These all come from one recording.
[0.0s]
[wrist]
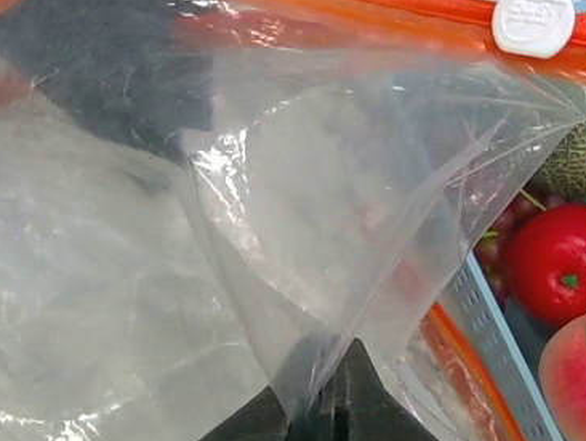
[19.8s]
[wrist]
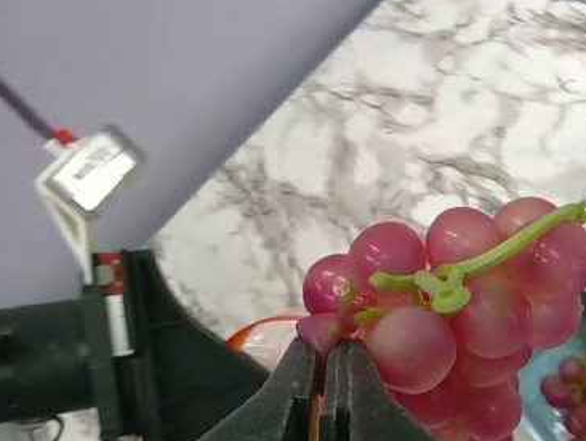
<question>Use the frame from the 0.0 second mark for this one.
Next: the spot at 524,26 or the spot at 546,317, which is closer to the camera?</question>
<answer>The spot at 524,26.</answer>
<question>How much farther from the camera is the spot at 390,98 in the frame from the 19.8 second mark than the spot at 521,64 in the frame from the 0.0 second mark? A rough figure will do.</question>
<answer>21 inches.</answer>
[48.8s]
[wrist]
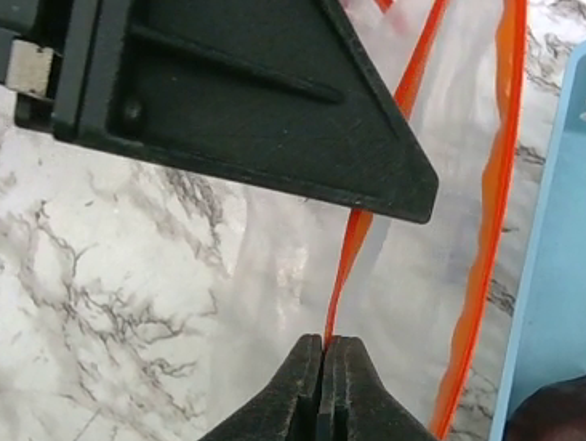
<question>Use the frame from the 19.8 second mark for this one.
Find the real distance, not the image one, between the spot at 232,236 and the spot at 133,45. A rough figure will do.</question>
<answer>Approx. 8 inches.</answer>
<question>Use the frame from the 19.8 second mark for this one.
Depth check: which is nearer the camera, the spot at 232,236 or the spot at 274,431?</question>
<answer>The spot at 274,431.</answer>
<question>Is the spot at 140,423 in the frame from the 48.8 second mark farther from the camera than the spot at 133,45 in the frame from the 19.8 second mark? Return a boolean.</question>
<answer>False</answer>
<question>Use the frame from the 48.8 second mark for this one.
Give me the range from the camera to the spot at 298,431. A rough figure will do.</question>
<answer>Approx. 4 inches.</answer>
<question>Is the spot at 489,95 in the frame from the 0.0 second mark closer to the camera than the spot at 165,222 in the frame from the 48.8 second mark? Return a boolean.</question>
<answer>True</answer>
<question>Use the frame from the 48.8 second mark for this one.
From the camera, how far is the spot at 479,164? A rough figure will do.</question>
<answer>Approx. 16 inches.</answer>
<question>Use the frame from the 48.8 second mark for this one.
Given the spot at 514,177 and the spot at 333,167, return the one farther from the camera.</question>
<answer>The spot at 514,177.</answer>
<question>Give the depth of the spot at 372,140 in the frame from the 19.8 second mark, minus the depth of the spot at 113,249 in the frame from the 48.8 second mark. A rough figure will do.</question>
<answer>8 inches.</answer>
